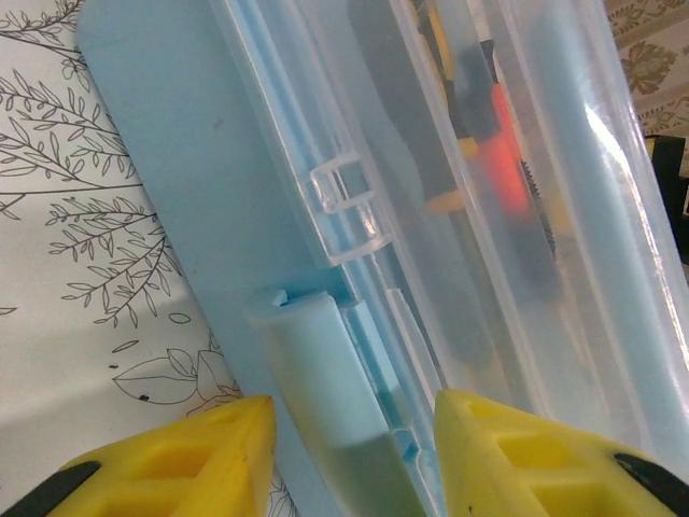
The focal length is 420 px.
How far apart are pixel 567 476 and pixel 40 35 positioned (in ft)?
0.55

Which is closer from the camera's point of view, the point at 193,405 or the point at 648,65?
the point at 193,405

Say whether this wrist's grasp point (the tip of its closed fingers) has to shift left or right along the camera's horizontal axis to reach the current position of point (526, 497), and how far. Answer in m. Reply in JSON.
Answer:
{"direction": "right", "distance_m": 0.022}

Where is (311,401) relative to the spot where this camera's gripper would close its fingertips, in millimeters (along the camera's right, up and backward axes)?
(-10, 2, -1)

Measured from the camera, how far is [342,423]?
0.307 feet

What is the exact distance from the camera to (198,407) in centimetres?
13.4

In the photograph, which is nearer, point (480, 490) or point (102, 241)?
point (480, 490)

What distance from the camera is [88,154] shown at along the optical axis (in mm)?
126

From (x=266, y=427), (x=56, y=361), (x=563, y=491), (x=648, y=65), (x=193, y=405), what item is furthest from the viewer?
(x=648, y=65)

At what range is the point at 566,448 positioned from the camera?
0.218 feet

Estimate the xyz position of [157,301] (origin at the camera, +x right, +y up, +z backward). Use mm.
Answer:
(-60, -13, -132)

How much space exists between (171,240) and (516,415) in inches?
4.36

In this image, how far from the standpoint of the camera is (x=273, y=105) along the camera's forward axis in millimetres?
96

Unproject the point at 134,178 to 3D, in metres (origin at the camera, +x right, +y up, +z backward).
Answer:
(-0.070, 0.026, -0.135)

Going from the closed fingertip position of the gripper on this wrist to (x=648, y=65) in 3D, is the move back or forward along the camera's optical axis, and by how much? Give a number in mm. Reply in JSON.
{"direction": "forward", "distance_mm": 460}

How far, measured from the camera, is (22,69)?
11.7 cm

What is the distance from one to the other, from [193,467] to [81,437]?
2.19 inches

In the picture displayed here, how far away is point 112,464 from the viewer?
6.4 centimetres

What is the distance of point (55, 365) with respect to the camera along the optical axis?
10.7cm

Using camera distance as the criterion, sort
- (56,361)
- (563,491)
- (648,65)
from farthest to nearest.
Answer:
(648,65), (56,361), (563,491)

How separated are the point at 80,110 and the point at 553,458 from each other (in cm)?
15.2

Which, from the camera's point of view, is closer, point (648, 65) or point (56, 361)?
point (56, 361)

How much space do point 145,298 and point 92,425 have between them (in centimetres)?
3.8

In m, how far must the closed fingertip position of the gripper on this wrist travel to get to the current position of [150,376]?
0.07

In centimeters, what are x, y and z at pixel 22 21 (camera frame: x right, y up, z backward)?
(-9.4, 6.9, -12.0)

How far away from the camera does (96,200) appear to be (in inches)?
4.89
